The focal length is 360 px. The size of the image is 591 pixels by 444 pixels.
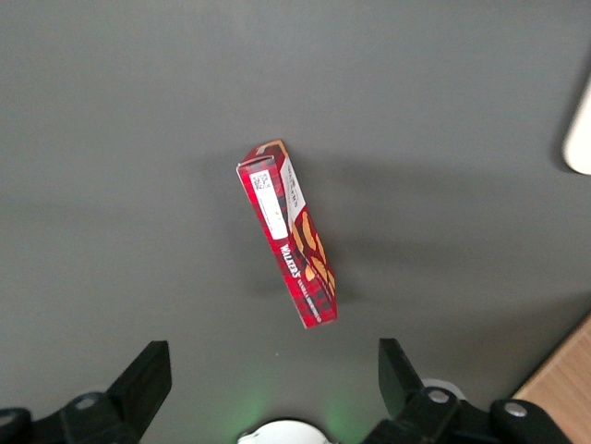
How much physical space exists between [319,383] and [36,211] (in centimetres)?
51.1

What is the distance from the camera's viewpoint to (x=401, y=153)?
0.447 m

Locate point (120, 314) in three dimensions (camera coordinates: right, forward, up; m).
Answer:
(-0.286, 0.573, -0.140)

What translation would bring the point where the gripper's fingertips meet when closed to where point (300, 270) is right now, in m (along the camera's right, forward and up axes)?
(0.015, 0.240, 0.003)

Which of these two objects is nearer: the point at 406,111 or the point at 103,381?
the point at 406,111

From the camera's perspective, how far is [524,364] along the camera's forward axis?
1.865ft

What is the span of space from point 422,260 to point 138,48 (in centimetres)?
45.1

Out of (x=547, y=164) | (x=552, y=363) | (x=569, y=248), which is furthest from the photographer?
(x=552, y=363)

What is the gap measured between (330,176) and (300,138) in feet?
0.202

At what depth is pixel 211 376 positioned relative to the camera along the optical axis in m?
0.616

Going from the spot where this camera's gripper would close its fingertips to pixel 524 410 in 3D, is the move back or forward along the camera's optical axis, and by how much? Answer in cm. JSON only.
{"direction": "back", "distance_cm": 7.2}

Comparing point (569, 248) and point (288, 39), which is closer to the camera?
point (288, 39)

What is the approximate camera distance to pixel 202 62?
0.417m

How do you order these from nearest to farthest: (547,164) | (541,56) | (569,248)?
(541,56) → (547,164) → (569,248)

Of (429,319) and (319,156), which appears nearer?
(319,156)

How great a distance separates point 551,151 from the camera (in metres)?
0.435

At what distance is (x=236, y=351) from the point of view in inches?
23.33

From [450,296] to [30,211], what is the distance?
24.41 inches

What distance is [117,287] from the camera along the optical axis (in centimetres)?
55.2

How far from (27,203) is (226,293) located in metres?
0.308

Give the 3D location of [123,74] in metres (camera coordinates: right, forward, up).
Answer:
(-0.210, 0.427, 0.182)

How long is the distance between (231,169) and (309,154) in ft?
0.342

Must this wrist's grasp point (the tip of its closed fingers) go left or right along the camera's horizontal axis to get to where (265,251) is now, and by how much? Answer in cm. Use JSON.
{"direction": "left", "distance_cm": 3.5}

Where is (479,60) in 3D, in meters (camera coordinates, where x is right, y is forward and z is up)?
(0.205, 0.401, 0.187)

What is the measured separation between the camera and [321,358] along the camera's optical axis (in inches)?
23.17

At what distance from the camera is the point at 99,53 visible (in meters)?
0.418

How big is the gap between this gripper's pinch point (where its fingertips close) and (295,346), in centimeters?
44.1
